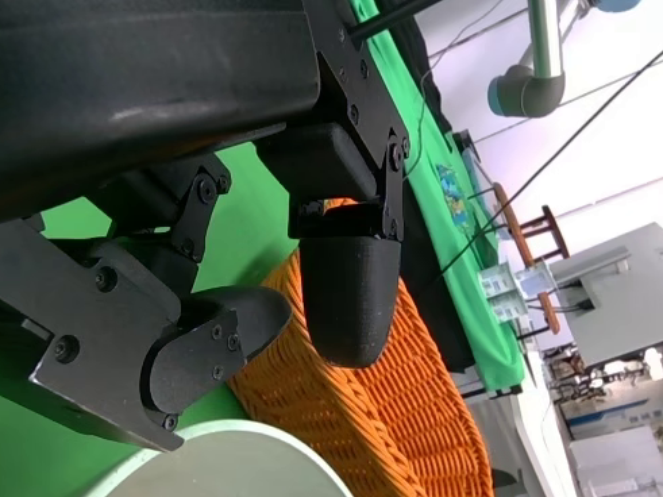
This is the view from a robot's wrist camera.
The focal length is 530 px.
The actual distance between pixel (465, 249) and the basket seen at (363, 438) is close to six hundred thirty-nine millimetres.
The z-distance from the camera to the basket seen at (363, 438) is two hundred seventy-two millimetres.
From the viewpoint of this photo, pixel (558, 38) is one thousand two hundred forty-five millimetres away.
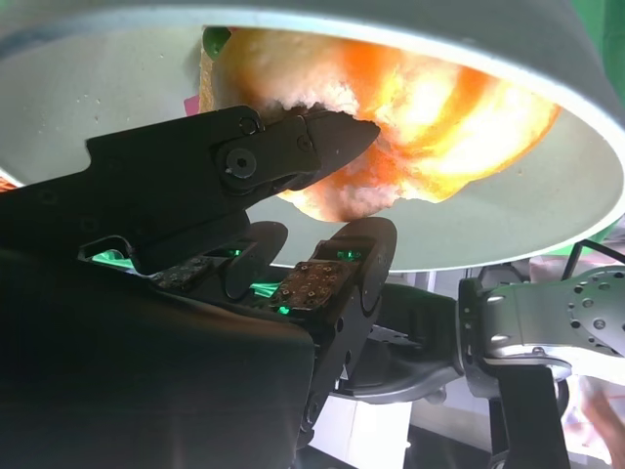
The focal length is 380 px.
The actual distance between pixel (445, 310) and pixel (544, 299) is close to sixty-three millimetres.
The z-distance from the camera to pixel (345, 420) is two thousand two hundred thirty-seven millimetres.
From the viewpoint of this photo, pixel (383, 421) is two thousand ninety-three millimetres away.
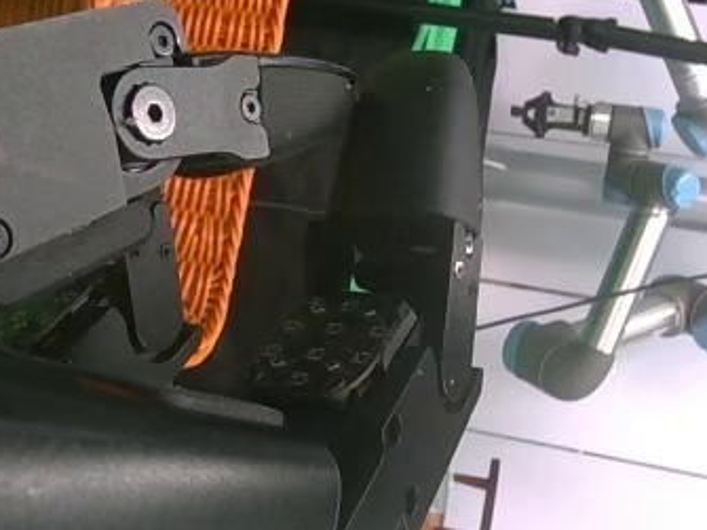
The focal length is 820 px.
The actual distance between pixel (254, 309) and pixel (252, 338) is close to thirty-one millimetres.
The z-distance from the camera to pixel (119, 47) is one hundred thirteen millimetres.
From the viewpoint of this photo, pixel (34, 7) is two hundred ninety-five millimetres away.
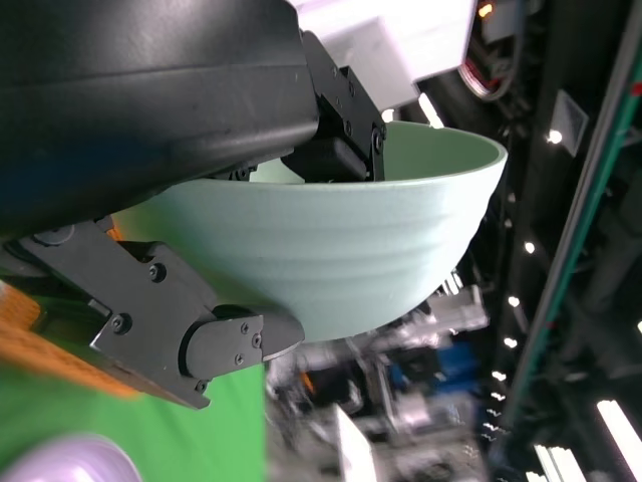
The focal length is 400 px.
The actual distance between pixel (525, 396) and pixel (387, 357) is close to three thousand seven hundred forty millimetres.
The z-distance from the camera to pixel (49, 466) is three hundred nineteen millimetres.
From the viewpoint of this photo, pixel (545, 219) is four thousand two hundred sixty-six millimetres away.
